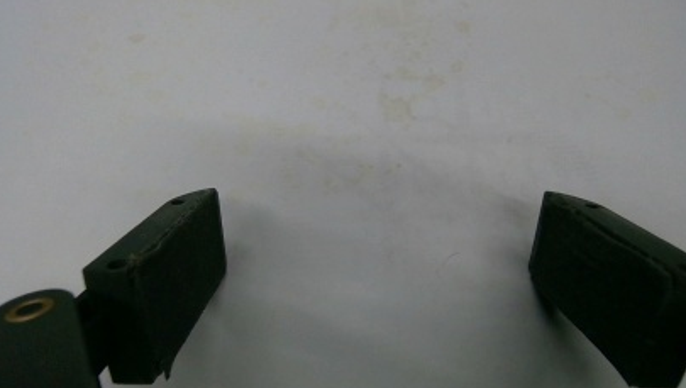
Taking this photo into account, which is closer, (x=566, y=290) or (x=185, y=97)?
(x=566, y=290)

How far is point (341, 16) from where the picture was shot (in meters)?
0.149

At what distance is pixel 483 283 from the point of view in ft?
0.339

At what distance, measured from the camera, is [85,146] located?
12.0 centimetres

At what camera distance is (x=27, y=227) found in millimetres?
108

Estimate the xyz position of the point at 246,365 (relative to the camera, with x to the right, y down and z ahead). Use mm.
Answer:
(-24, 43, 93)

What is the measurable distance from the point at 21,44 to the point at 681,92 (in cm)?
24.9

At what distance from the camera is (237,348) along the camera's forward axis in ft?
0.310

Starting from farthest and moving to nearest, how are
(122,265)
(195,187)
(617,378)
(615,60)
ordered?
(615,60)
(195,187)
(617,378)
(122,265)

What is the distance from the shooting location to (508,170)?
0.392 feet

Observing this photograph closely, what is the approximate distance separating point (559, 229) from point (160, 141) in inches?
4.68

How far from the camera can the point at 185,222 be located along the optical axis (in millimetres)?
74

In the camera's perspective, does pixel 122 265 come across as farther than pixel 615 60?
No

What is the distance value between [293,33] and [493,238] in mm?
106

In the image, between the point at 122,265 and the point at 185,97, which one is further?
the point at 185,97

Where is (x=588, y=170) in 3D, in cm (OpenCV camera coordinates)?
(8.1, -0.8, 12.0)

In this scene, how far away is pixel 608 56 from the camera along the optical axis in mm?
143

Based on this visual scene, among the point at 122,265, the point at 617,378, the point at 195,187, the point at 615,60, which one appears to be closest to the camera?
the point at 122,265

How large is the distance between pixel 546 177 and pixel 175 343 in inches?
4.51

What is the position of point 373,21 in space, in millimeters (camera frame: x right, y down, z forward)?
(12, -70, 148)

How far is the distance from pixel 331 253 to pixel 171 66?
92 millimetres

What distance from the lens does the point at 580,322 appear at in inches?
2.98

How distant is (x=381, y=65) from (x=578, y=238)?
0.300 ft
